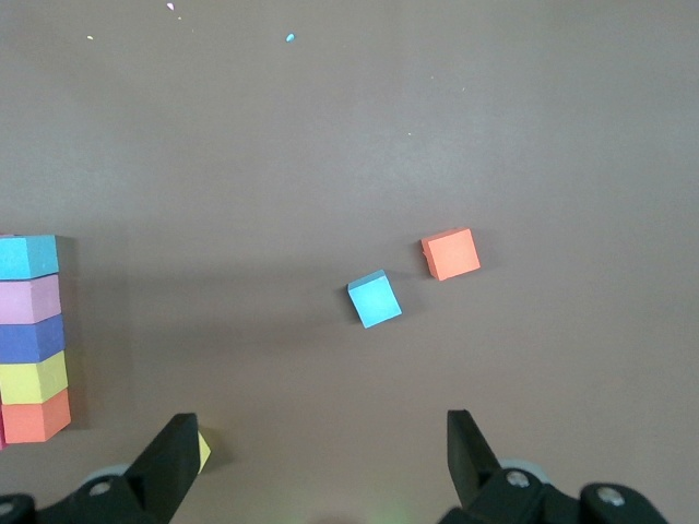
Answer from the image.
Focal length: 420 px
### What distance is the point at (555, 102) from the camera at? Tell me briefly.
Somewhere near 24.8 in.

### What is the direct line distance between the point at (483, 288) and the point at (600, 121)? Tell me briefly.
Straight line: 12.1 in.

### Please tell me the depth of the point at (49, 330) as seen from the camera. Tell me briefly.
Looks like 25.2 in.

